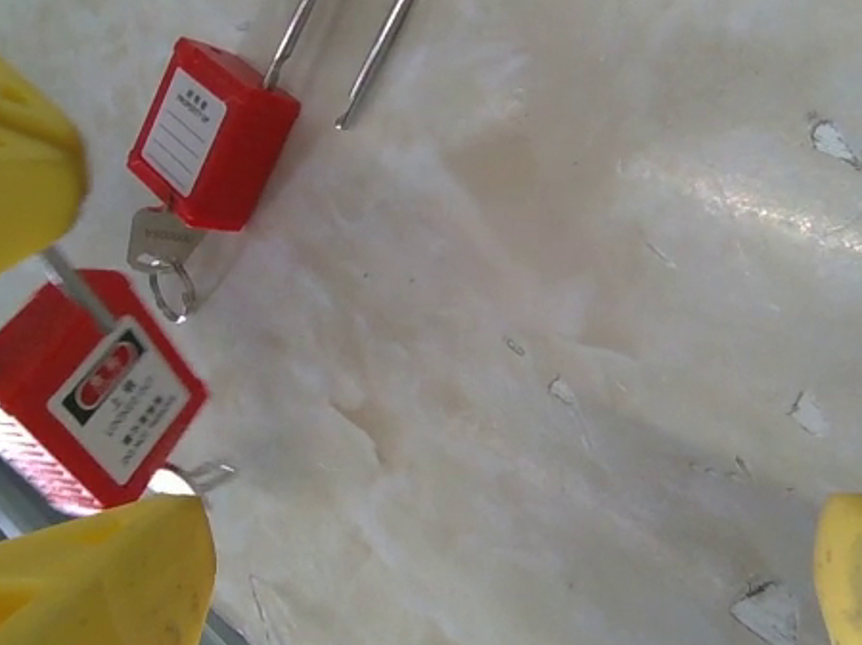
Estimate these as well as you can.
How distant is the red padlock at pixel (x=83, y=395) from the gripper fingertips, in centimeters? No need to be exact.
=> Approximately 12 cm.
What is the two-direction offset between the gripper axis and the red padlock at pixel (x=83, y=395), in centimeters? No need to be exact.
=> Go 9 cm left and 3 cm down.
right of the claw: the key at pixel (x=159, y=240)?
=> Nope.
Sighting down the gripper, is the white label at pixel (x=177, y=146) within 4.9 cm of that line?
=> Nope.
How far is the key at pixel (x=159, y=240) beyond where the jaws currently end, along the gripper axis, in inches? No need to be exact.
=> Around 6 in forward.
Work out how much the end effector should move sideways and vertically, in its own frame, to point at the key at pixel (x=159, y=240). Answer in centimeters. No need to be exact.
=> Go 11 cm left and 3 cm down.
